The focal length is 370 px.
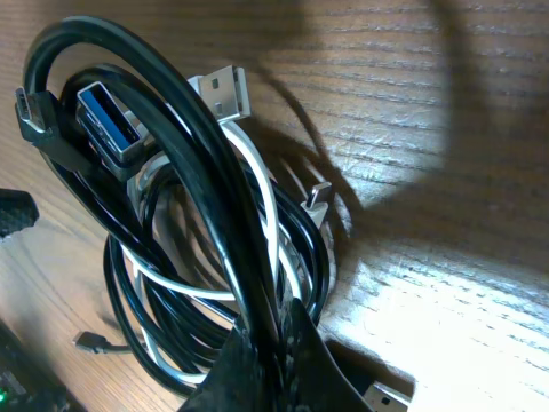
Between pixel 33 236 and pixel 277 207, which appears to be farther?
pixel 33 236

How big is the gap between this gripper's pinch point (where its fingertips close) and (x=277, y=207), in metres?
0.035

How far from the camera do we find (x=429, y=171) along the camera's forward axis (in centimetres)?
9.3

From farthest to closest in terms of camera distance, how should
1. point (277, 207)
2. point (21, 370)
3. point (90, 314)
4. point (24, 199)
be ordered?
point (21, 370)
point (90, 314)
point (24, 199)
point (277, 207)

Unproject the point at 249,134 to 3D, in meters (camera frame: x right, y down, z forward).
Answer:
(-0.008, -0.024, 0.122)

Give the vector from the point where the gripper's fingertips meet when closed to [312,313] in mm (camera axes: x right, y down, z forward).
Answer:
(14, -4, 12)

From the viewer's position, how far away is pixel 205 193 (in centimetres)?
7.5

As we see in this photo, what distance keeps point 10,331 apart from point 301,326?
18.00 inches

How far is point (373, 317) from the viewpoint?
0.115m

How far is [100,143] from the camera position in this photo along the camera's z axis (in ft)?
0.315

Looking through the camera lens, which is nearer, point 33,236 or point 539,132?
point 539,132

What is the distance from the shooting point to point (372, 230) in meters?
0.106

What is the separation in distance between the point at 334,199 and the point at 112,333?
0.631ft

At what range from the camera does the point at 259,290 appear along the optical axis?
0.076 m

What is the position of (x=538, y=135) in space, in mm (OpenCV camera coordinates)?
(55, -15, 78)

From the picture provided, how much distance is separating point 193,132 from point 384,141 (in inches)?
1.99

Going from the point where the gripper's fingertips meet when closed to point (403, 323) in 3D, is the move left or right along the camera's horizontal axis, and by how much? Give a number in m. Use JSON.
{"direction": "right", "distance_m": 0.040}

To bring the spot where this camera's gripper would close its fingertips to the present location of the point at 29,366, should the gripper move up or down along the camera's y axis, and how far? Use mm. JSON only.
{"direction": "down", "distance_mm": 132}

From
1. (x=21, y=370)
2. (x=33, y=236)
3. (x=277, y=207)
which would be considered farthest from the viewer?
(x=21, y=370)

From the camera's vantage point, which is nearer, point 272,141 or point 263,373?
point 263,373

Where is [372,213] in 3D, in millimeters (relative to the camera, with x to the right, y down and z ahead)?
(27, 2, 105)

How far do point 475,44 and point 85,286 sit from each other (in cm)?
24.8

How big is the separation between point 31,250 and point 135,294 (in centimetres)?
19.2

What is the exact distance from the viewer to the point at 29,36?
191 millimetres

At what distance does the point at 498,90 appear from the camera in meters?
0.080

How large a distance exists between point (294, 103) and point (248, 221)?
1.86 inches

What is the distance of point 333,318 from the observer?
124mm
